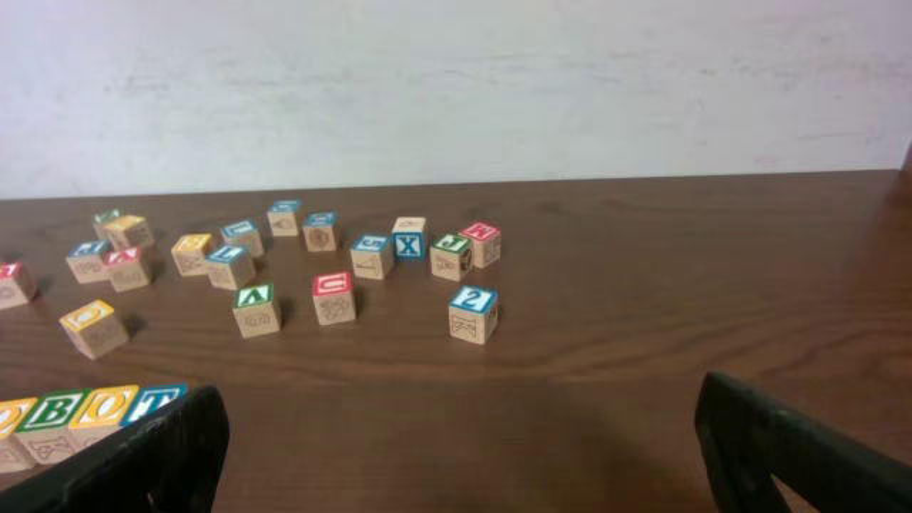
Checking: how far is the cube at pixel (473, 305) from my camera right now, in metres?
Somewhere near 0.344 metres.
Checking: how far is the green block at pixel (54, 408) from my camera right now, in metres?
Somewhere near 0.278 metres.
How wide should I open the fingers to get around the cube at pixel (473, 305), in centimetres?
I'd estimate 3.7 centimetres.
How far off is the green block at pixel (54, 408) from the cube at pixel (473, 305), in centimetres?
My estimate is 27.1 centimetres.
